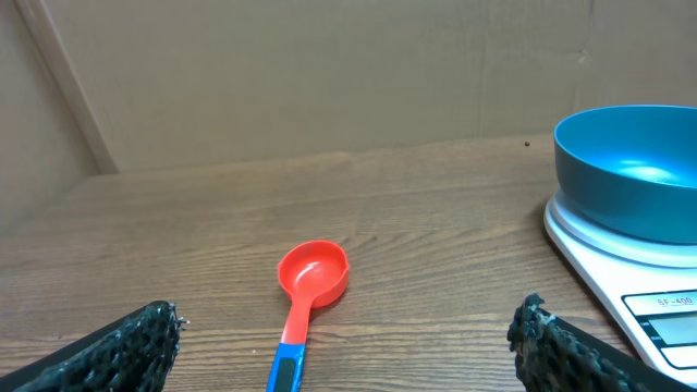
Along the tool axis, the scale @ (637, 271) sits beyond the tool tip by 15.2 cm.
Along the tool axis, the scoop @ (313, 267) sits beyond the tool tip by 21.1 cm.
Aligning the TCP with the scale requires a shift to the right.
Laterally, the scoop @ (313, 267) lies away from the gripper tips by 3.6 cm left.
